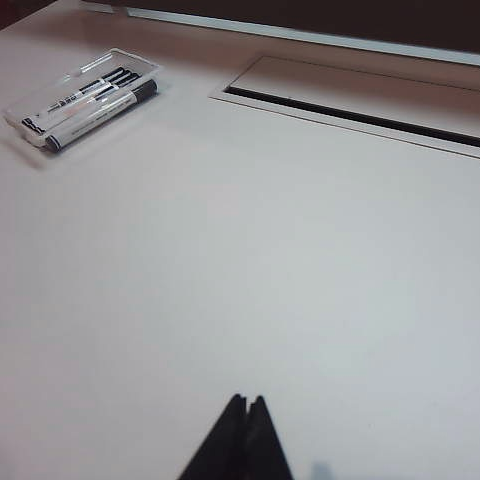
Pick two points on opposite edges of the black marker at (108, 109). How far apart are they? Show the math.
True size ≈ 14.6 cm
Opposite edges: (46, 146), (154, 83)
Size in pixels = √((154 - 46)² + (146 - 83)²) = 125 px
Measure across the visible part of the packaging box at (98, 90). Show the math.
True size ≈ 17.7 cm
Opposite edges: (22, 136), (148, 61)
Size in pixels = √((148 - 22)² + (136 - 61)²) = 147 px
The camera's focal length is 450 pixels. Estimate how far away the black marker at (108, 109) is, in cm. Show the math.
Depth = focal length × true size / size in pixels = 450 × 14.6 / 125 = 52.6 cm
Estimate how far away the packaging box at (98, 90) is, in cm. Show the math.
Depth = focal length × true size / size in pixels = 450 × 17.7 / 147 = 54.2 cm
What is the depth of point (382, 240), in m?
0.365
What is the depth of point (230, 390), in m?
0.295
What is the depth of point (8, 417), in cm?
30.0
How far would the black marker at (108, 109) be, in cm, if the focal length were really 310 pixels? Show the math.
Depth = focal length × true size / size in pixels = 310 × 14.6 / 125 = 36.2 cm
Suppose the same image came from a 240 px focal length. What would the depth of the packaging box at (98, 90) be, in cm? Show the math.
Depth = focal length × true size / size in pixels = 240 × 17.7 / 147 = 28.9 cm
